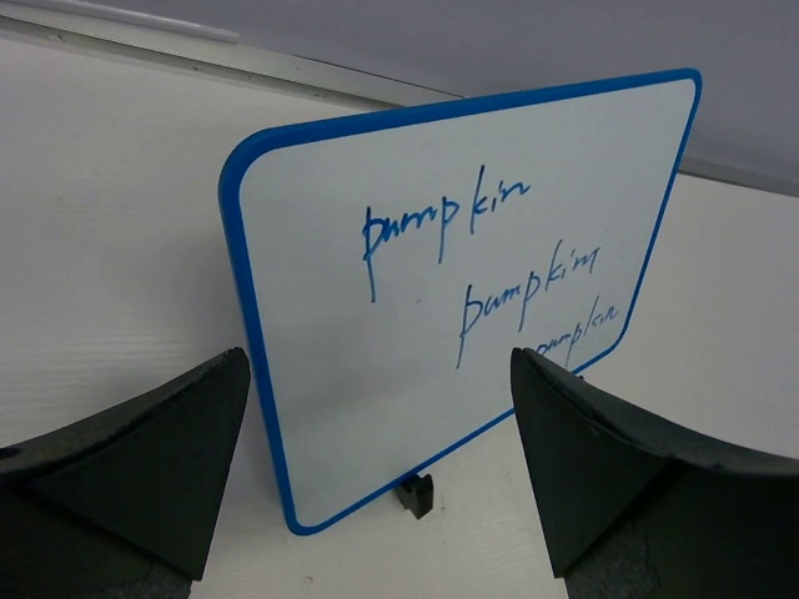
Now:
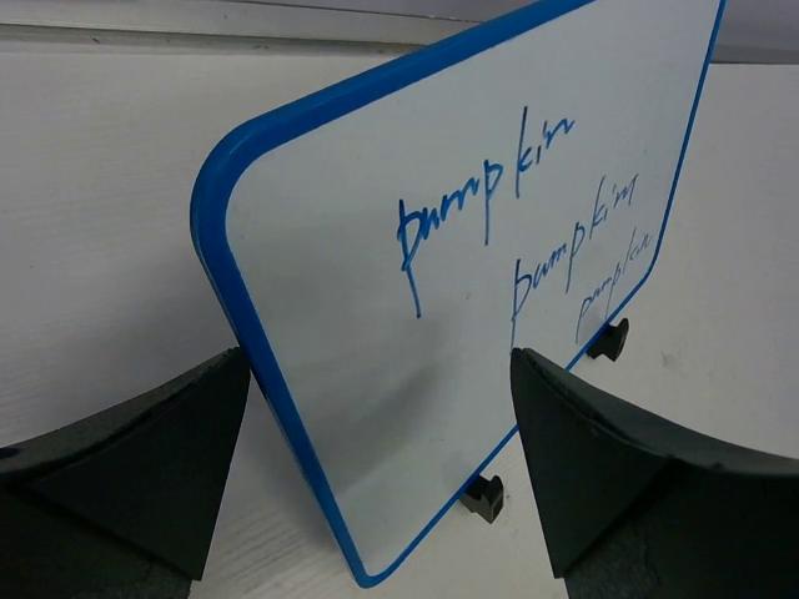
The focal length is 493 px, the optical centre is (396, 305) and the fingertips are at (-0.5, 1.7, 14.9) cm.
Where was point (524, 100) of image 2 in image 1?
[483, 160]
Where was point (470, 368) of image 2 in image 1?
[415, 365]
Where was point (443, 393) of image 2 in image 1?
[388, 378]
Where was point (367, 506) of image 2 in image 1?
[310, 462]
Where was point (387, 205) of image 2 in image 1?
[358, 206]
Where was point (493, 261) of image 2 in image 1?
[445, 279]
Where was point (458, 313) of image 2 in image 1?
[409, 312]
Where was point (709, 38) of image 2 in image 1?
[679, 144]
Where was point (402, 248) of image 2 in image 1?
[365, 243]
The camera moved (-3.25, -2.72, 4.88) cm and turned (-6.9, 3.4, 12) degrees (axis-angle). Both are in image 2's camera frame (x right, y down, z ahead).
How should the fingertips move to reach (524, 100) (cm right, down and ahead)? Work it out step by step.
Match in image 1: (483, 160)
Lens distortion: small
With the camera's turn undone = (483, 160) rotated by (6.9, -3.4, -12) degrees = (417, 82)
Shift in x = 417 - 524 = -107 px
Pixels from centre = 417 - 396 = 21 px
Depth = (focal length * move right - pixels from centre * move ahead) / shift = (493 * (-3.25) - 21 * 4.88) / (-107) = (-1602.25 - 102.48) / (-107) = -1704.73 / (-107) = 15.9 cm
Right of the camera = (x - centre x) * depth / focal length = (524 - 396) * 15.9 / 493 = 4.1 cm
Down from the camera = (y - centre y) * depth / focal length = (100 - 305) * 15.9 / 493 = -6.6 cm
Offset = (right, down, depth) - fingertips = (4.1, -6.6, 15.9) - (-0.5, 1.7, 14.9) = (4.6, -8.3, 1.0) cm
If I closed now, would that point be between the fingertips? no
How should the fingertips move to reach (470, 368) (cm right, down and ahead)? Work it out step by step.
Match in image 1: (415, 365)
Lens distortion: small
With the camera's turn undone = (415, 365) rotated by (6.9, -3.4, -12) degrees = (392, 304)
Shift in x = 392 - 470 = -78 px
Pixels from centre = 392 - 396 = -4 px
Depth = (focal length * move right - pixels from centre * move ahead) / shift = (493 * (-3.25) - (-4) * 4.88) / (-78) = (-1602.25 - (-19.52)) / (-78) = -1582.73 / (-78) = 20.3 cm
Right of the camera = (x - centre x) * depth / focal length = (470 - 396) * 20.3 / 493 = 3.0 cm
Down from the camera = (y - centre y) * depth / focal length = (368 - 305) * 20.3 / 493 = 2.6 cm
Offset = (right, down, depth) - fingertips = (3.0, 2.6, 20.3) - (-0.5, 1.7, 14.9) = (3.5, 0.9, 5.4) cm
If I closed now, would that point be between the fingertips? no
